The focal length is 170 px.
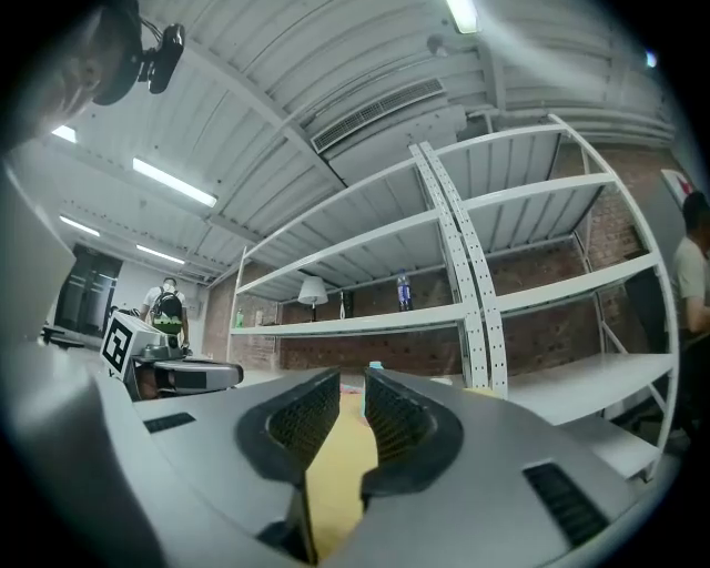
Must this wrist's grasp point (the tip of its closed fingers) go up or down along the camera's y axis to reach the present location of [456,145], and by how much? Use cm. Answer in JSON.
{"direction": "up", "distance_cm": 79.4}

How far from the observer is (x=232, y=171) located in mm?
1582

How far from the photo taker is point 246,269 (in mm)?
3088

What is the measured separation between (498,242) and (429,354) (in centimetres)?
86.5

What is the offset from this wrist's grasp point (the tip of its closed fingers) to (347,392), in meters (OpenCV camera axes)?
(-0.007, 0.343, 0.451)

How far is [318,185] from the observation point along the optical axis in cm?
201.5

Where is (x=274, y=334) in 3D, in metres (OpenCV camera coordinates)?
(-0.559, 0.362, 1.129)

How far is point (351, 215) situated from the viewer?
122.4cm

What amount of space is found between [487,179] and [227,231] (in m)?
3.34

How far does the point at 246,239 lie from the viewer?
2647 mm

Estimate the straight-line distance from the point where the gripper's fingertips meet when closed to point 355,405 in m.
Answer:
0.46

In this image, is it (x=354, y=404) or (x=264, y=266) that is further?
(x=264, y=266)

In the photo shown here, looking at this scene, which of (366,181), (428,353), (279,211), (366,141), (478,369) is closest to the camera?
(478,369)

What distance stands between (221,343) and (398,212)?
13.483 ft

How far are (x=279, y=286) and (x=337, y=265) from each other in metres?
0.66

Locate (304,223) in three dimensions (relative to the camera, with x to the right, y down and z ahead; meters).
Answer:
(-0.373, -0.484, 1.260)

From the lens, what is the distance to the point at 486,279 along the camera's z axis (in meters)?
0.48

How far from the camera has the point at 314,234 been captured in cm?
141.6

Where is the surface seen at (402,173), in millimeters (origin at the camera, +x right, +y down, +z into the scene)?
(300, -660, 870)

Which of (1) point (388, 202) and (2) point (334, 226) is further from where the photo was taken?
(2) point (334, 226)

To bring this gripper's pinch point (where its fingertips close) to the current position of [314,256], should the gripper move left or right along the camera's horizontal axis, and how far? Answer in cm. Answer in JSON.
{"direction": "left", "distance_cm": 21.5}

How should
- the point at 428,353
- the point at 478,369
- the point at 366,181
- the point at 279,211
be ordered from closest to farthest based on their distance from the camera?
the point at 478,369 < the point at 366,181 < the point at 428,353 < the point at 279,211

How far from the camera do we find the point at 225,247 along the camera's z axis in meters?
3.14

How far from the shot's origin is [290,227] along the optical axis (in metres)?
1.29

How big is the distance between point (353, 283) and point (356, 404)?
109.3 cm

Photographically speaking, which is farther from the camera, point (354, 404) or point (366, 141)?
point (366, 141)

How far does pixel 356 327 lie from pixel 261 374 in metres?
1.26
